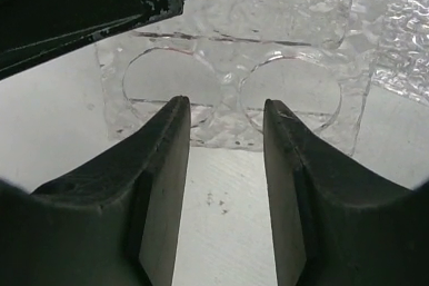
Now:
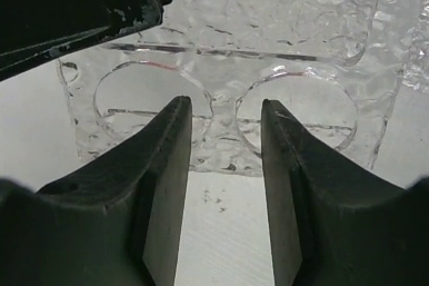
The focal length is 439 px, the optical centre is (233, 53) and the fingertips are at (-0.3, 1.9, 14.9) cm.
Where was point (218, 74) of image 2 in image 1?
[226, 58]
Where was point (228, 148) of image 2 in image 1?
[233, 125]
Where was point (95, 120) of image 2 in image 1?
[122, 100]
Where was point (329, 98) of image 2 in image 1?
[317, 78]
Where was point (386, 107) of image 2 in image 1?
[364, 86]
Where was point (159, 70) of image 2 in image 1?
[178, 55]
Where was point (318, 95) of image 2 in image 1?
[308, 75]
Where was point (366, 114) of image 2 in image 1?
[348, 91]
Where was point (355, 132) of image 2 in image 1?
[339, 109]
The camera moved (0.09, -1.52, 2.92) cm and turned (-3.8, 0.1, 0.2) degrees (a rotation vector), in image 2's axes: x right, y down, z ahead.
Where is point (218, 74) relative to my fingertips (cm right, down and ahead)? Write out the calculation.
Same point in image 1: (226, 58)
Lens distortion: small
With the camera's turn undone = (226, 58) rotated by (3.8, -0.1, -0.2) degrees = (225, 29)
Disparity in y = 29 − 74 = -45 px
Pixels from centre = 29 − 53 = -24 px
Depth = (focal length × move down − pixels from centre × move ahead) / disparity = (439 × (-1.52) − (-24) × 2.92) / (-45) = (-667.28 − (-70.08)) / (-45) = -597.2 / (-45) = 13.3 cm
Right of the camera = (x − centre x) × depth / focal length = (218 − 233) × 13.3 / 439 = -0.5 cm
Down from the camera = (y − centre y) × depth / focal length = (74 − 53) × 13.3 / 439 = 0.6 cm
From the fingertips = (right, down, depth) − fingertips = (-0.5, 0.6, 13.3) − (-0.3, 1.9, 14.9) = (-0.2, -1.3, -1.6) cm
Is that point where the fingertips would close? no
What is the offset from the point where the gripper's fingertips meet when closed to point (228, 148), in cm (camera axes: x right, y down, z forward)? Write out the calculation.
Same point in image 1: (233, 125)
Lens distortion: small
With the camera's turn undone = (233, 125) rotated by (3.8, -0.1, -0.2) degrees = (232, 95)
Disparity in y = 95 − 148 = -53 px
Pixels from centre = 95 − 53 = 42 px
Depth = (focal length × move down − pixels from centre × move ahead) / disparity = (439 × (-1.52) − 42 × 2.92) / (-53) = (-667.28 − 122.64) / (-53) = -789.92 / (-53) = 14.9 cm
Right of the camera = (x − centre x) × depth / focal length = (228 − 233) × 14.9 / 439 = -0.2 cm
Down from the camera = (y − centre y) × depth / focal length = (148 − 53) × 14.9 / 439 = 3.2 cm
From the fingertips = (right, down, depth) − fingertips = (-0.2, 3.2, 14.9) − (-0.3, 1.9, 14.9) = (0.1, 1.3, 0.0) cm
Is that point where the fingertips would close? yes
